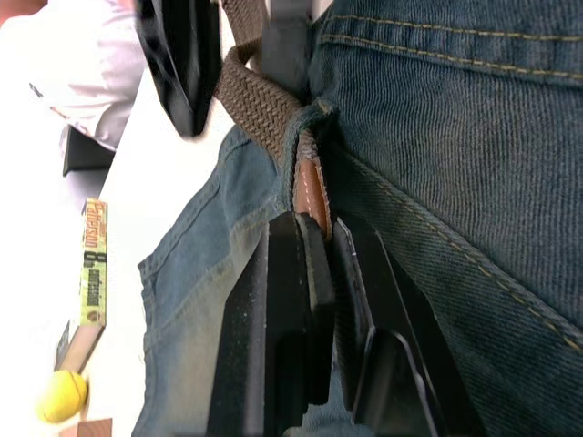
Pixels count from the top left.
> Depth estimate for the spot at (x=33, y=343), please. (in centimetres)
The range from the camera to the spot at (x=33, y=343) is 56.4cm.
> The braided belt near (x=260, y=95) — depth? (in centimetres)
The camera is separated from the braided belt near (x=260, y=95) by 15.5cm.
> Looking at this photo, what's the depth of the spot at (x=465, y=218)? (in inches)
The distance from the camera to the spot at (x=465, y=218) is 3.8in.
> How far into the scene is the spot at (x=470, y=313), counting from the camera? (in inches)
From where the picture was taken, the spot at (x=470, y=313) is about 3.5in away.
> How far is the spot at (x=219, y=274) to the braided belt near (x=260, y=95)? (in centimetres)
Measured point to point, the spot at (x=219, y=274) and the braided belt near (x=260, y=95) are 12.2cm apart.
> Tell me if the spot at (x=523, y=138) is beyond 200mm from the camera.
no
